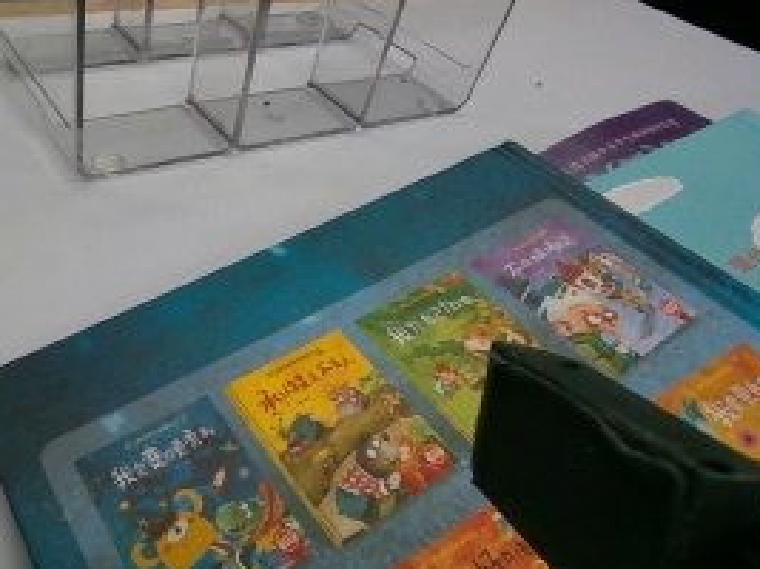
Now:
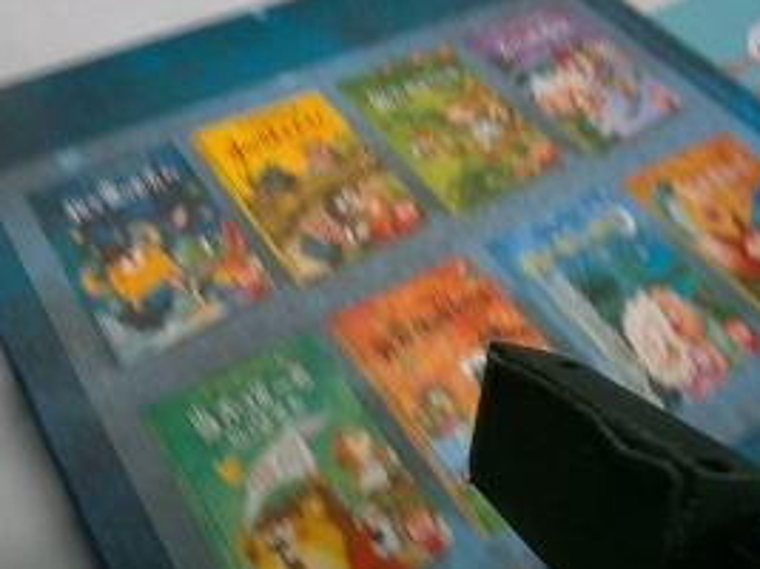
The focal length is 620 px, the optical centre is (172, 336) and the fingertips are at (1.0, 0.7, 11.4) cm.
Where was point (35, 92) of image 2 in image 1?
[79, 352]
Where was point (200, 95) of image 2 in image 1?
[230, 343]
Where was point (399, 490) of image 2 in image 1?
out of view
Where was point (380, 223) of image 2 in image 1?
[411, 471]
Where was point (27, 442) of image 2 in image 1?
out of view
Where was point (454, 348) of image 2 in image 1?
out of view
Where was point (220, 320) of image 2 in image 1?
out of view
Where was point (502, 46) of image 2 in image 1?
[510, 267]
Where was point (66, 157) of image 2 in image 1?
[111, 421]
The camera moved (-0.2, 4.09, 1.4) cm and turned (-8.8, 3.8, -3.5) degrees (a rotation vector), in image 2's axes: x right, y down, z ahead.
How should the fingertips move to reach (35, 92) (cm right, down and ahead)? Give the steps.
Same point in image 1: (79, 352)
Lens distortion: small
With the camera's turn undone = (79, 352) rotated by (8.8, -3.8, 3.5) degrees = (38, 249)
Parallax in y = 249 − 92 = 157 px
Pixels from centre = 249 − 336 = -87 px
Depth = (focal length × move down − pixels from centre × move ahead) ÷ parallax = (620 × 4.09 − (-87) × 1.4) ÷ 157 = (2535.8 − (-121.8)) ÷ 157 = 2657.6 ÷ 157 = 16.9 cm
Right of the camera = (x − centre x) × depth ÷ focal length = (35 − 172) × 16.9 ÷ 620 = -3.7 cm
Down from the camera = (y − centre y) × depth ÷ focal length = (92 − 336) × 16.9 ÷ 620 = -6.7 cm
Offset = (right, down, depth) − fingertips = (-3.7, -6.7, 16.9) − (1.0, 0.7, 11.4) = (-4.7, -7.4, 5.5) cm
Between the fingers? no
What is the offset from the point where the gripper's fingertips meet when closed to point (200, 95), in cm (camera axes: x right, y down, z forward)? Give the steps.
Same point in image 1: (230, 343)
Lens distortion: small
With the camera's turn undone = (230, 343) rotated by (8.8, -3.8, 3.5) degrees = (191, 250)
Parallax in y = 250 − 95 = 155 px
Pixels from centre = 250 − 336 = -86 px
Depth = (focal length × move down − pixels from centre × move ahead) ÷ parallax = (620 × 4.09 − (-86) × 1.4) ÷ 155 = (2535.8 − (-120.4)) ÷ 155 = 2656.2 ÷ 155 = 17.1 cm
Right of the camera = (x − centre x) × depth ÷ focal length = (200 − 172) × 17.1 ÷ 620 = 0.8 cm
Down from the camera = (y − centre y) × depth ÷ focal length = (95 − 336) × 17.1 ÷ 620 = -6.6 cm
Offset = (right, down, depth) − fingertips = (0.8, -6.6, 17.1) − (1.0, 0.7, 11.4) = (-0.2, -7.3, 5.7) cm
Between the fingers? no
